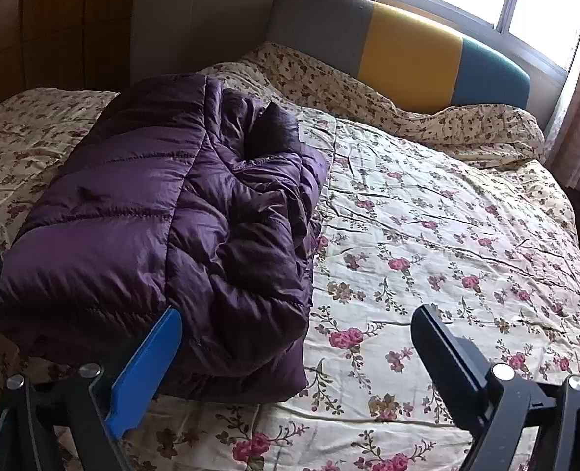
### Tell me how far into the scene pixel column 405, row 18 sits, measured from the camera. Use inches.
approx. 35.7 in

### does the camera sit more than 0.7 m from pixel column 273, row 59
yes

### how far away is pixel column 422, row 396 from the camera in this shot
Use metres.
approx. 0.216 m

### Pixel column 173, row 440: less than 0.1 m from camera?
no

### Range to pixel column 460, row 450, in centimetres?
approx. 17.3 cm

